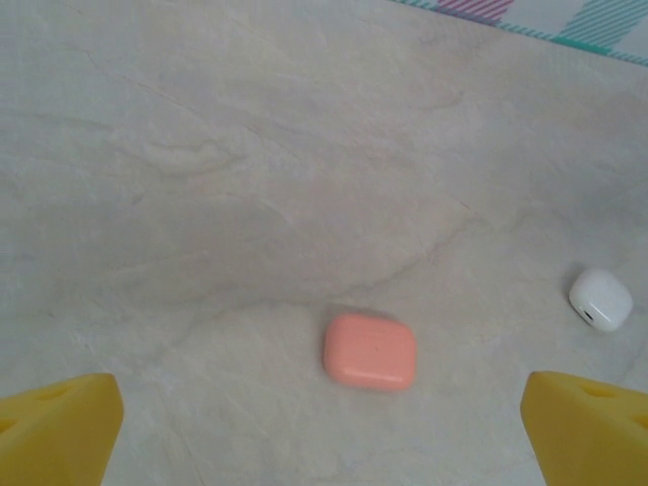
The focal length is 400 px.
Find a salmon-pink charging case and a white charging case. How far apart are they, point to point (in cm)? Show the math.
Salmon-pink charging case: at (370, 351), depth ≈ 24.6 cm
White charging case: at (599, 298), depth ≈ 31.5 cm
Gap across the image ≈ 19.5 cm
Depth gap = 31.5 - 24.6 = 6.9 cm
Straight-line distance = √(gap across the image² + depth gap²) = √(19.5² + 6.9²) = 20.7 cm
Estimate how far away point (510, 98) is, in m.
0.419
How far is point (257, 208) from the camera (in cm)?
29.0
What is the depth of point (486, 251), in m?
0.326
